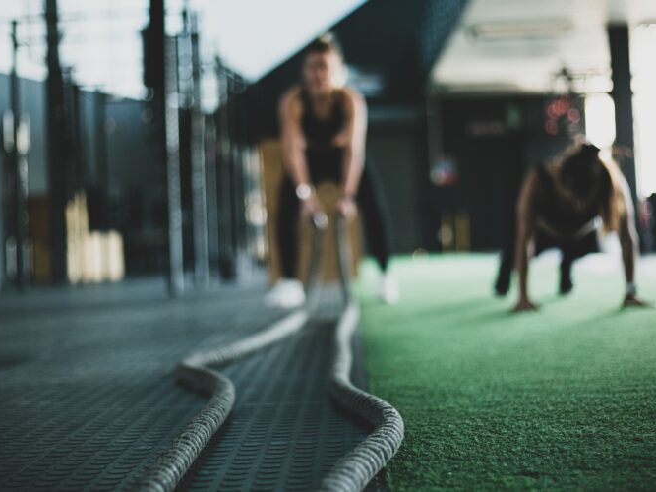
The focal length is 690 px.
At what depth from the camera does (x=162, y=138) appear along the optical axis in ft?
16.0

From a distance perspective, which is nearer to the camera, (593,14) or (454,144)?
(593,14)

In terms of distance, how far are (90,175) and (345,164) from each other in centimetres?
637

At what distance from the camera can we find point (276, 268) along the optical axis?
4.64 m

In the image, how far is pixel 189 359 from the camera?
5.85ft

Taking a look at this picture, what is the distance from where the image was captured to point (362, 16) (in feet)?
44.3

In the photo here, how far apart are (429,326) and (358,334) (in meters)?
0.30

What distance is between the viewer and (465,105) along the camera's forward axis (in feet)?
45.7

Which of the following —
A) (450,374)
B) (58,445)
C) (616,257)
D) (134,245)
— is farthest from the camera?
(134,245)

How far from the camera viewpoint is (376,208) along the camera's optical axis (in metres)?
3.59

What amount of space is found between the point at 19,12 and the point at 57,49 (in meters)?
0.44

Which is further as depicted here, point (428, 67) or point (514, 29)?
point (428, 67)

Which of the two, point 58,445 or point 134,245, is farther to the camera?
point 134,245

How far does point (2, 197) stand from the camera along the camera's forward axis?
9.06m

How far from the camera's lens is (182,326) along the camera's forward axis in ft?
9.63

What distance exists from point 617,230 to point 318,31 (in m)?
11.6

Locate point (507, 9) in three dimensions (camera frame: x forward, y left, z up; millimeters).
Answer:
(8478, -2210, 2906)

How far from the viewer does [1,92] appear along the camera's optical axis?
9.45 meters

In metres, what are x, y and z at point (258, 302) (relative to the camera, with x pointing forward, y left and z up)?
(3.95, 0.40, -0.33)

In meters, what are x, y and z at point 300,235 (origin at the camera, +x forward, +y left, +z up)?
(5.15, 0.21, 0.08)

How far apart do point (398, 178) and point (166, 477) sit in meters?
13.7

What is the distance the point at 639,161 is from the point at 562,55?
387 cm

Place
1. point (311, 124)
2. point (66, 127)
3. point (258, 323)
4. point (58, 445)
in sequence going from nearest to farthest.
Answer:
point (58, 445)
point (258, 323)
point (311, 124)
point (66, 127)
